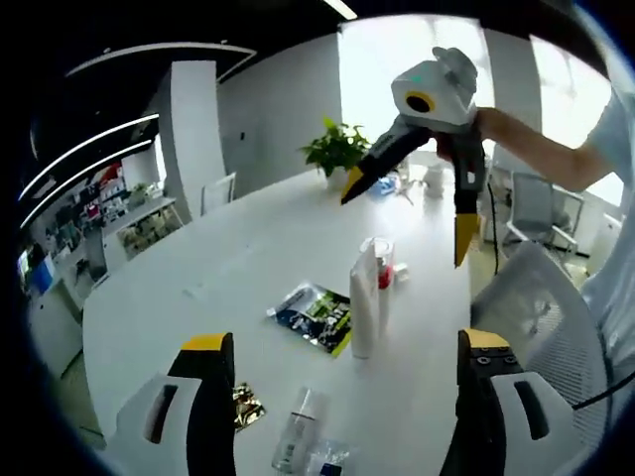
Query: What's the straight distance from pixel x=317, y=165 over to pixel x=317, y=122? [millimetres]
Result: 1560 millimetres.
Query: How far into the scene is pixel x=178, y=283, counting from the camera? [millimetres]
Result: 450 millimetres.
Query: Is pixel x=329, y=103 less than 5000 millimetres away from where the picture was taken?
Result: Yes.
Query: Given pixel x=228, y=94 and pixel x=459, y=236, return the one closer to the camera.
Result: Pixel x=459, y=236.
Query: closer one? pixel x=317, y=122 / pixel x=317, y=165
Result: Pixel x=317, y=165.
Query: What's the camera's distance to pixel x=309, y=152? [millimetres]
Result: 983 millimetres.
